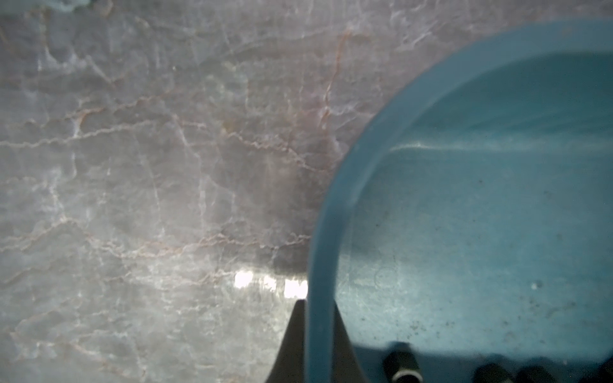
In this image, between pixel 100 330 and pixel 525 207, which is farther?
pixel 100 330

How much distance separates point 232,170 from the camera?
0.110 meters

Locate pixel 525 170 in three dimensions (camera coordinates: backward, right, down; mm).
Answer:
(-101, 102, -8)

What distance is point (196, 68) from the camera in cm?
10.3

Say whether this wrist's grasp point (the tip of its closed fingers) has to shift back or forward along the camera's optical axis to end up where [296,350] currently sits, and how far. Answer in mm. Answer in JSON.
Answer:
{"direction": "back", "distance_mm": 30}

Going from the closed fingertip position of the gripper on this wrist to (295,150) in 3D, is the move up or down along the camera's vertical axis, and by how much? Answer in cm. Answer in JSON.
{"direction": "up", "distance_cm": 6.8}

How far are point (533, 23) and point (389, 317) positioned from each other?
0.146 metres

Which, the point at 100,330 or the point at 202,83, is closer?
the point at 202,83

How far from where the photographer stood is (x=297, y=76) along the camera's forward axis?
4.03 inches

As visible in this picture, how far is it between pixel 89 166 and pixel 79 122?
0.067 feet

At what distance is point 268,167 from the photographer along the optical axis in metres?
0.109

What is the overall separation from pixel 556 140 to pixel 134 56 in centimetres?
20.0

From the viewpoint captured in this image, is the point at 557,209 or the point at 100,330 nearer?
the point at 557,209

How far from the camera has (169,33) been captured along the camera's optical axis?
0.101 metres

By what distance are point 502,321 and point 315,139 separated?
131 mm

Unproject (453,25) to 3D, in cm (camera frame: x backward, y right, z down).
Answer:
(-9.6, 6.5, -6.9)

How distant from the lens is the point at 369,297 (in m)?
0.110

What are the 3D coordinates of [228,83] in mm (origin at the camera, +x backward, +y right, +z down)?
(-104, -39, -47)

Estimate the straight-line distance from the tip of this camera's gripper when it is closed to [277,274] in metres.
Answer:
0.029

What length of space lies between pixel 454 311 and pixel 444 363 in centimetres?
2.8

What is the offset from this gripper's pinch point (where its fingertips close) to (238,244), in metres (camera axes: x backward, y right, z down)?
(-0.021, -0.038, -0.022)

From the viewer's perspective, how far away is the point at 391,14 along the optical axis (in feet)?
0.317

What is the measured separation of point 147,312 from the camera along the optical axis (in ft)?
0.405

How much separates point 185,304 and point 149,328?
27 millimetres

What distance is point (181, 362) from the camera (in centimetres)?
12.8
